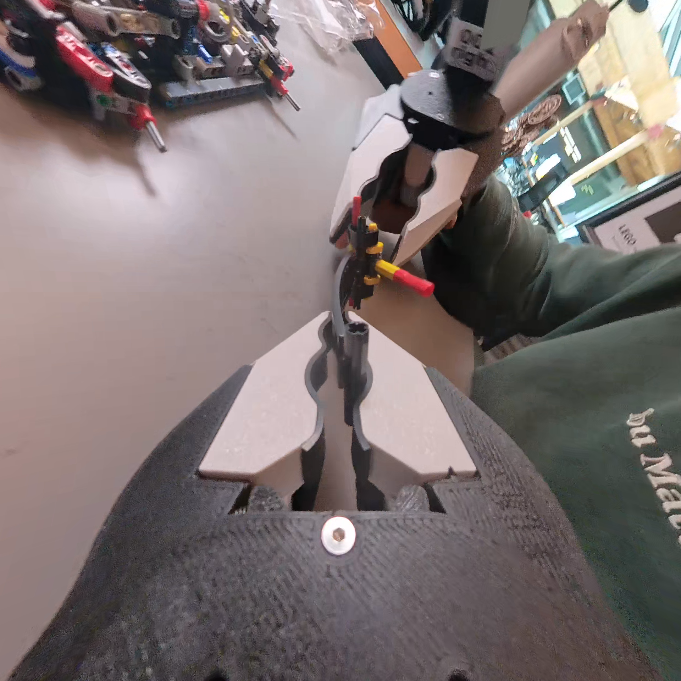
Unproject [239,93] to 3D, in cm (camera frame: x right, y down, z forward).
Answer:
(-8.0, -19.4, 22.5)

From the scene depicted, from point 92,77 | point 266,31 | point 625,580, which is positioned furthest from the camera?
point 266,31

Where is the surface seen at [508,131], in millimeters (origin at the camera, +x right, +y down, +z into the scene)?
(332, -413, 563)

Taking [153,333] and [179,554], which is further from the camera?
[153,333]

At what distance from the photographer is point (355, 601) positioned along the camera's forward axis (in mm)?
43

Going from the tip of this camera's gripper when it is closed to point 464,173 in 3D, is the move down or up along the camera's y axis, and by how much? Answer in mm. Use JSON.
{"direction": "up", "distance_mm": 94}

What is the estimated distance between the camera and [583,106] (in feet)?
14.398

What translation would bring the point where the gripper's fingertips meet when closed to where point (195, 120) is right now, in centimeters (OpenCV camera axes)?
(-9.7, -13.3, 3.9)

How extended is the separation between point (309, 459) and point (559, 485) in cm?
23.6

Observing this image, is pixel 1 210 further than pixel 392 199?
No

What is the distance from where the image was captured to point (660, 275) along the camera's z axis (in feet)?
0.881

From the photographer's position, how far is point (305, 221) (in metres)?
0.231

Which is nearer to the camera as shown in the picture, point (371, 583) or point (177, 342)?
point (371, 583)

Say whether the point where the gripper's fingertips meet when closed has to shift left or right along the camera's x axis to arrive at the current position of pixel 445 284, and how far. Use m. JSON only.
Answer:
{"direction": "right", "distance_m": 0.126}

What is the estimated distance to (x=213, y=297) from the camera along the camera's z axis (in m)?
0.153

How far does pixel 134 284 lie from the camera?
130 mm

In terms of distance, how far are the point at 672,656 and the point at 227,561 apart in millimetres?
242

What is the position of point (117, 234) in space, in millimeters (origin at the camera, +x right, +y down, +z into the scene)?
(-104, -49, 133)

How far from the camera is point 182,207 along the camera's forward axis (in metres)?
0.161

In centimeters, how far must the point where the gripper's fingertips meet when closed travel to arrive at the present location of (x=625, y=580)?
22.8

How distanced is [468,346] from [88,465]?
1.190ft

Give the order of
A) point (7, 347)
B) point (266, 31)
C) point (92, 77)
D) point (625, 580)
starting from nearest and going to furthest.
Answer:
point (7, 347) → point (92, 77) → point (625, 580) → point (266, 31)

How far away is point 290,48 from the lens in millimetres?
329

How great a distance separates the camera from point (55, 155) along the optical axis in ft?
0.418

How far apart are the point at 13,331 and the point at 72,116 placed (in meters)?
0.114

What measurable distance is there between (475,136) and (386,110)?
2.49 inches

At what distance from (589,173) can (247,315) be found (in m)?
6.555
